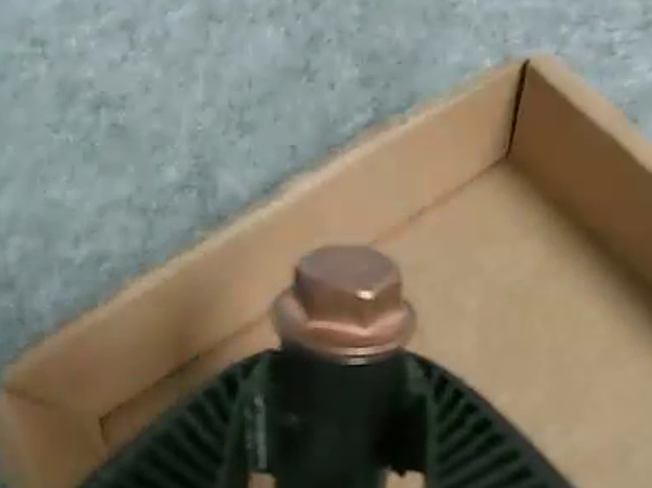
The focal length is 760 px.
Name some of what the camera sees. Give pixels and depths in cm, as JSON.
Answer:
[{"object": "black sleeve", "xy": [331, 456], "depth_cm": 11.2}, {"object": "bolt", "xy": [347, 301], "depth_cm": 10.4}]

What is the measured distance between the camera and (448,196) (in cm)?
21.5

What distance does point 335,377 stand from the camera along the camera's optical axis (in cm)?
10.6

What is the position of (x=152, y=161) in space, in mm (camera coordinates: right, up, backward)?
(-54, 26, -241)

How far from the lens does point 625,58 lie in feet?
0.750

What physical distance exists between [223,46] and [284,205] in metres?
0.100

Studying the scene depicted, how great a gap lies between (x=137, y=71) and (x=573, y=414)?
0.176 m

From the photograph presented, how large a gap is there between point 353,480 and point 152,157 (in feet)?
0.504

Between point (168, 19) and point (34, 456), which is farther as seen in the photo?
point (168, 19)

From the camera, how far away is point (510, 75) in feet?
0.616

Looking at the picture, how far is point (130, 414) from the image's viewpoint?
0.201 meters

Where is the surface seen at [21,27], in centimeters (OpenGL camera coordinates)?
(-10.9, 7.8, -27.8)

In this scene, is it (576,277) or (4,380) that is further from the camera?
(576,277)

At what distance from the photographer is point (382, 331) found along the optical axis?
0.346ft

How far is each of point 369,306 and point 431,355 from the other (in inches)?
3.76

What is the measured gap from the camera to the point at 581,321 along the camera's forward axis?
0.192 metres

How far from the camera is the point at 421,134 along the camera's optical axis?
0.190 meters

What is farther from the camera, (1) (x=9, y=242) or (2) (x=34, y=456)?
(1) (x=9, y=242)
